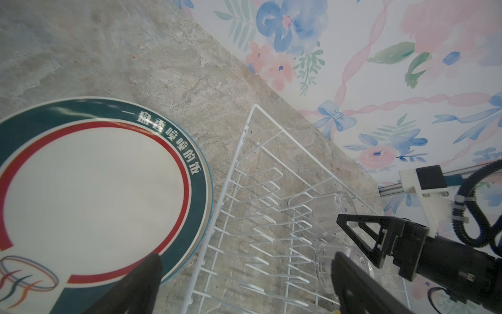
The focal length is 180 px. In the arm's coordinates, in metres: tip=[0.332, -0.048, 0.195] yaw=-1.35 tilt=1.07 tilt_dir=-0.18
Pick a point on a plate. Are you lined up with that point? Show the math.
Plate: pixel (107, 184)
Where the gripper would land if lowered vertically: (194, 261)
Offset right in the picture ≈ -0.080 m
Offset up in the picture ≈ 0.071 m
Picture right, in the arm's axes = (cos(yaw), sin(yaw)) = (cos(-1.35), sin(-1.35)) = (0.219, -0.976)
Picture up, in the arm's axes = (-sin(yaw), cos(yaw)) = (0.976, 0.219)
Move = offset right * picture right + offset up * picture up = -0.080 * (0.219, -0.976) + 0.071 * (0.976, 0.219) = (0.052, 0.094) m
Target = tip + move = (0.332, -0.048) + (0.052, 0.094) = (0.384, 0.046) m
Length of the move = sqrt(0.052^2 + 0.094^2) = 0.107 m
Lined up (within 0.02 m)? 0.107 >= 0.02, so no
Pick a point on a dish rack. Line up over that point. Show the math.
Dish rack: pixel (253, 274)
Where the gripper would land if lowered vertically: (194, 261)
Offset right in the picture ≈ 0.148 m
Offset up in the picture ≈ -0.020 m
Picture right, in the arm's axes = (cos(yaw), sin(yaw)) = (cos(-1.35), sin(-1.35)) = (0.219, -0.976)
Picture up, in the arm's axes = (-sin(yaw), cos(yaw)) = (0.976, 0.219)
Move = offset right * picture right + offset up * picture up = 0.148 * (0.219, -0.976) + (-0.020) * (0.976, 0.219) = (0.013, -0.149) m
Target = tip + move = (0.332, -0.048) + (0.013, -0.149) = (0.345, -0.197) m
Length of the move = sqrt(0.013^2 + (-0.149)^2) = 0.150 m
Lined up before moving (within 0.02 m)? 0.150 >= 0.02, so no
